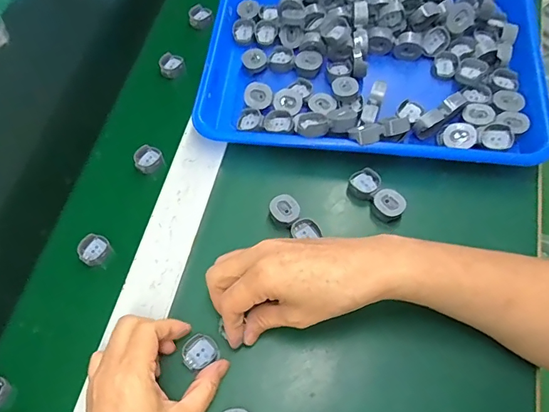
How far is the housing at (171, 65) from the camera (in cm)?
50.7
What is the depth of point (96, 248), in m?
0.414
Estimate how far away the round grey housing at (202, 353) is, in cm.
35.8
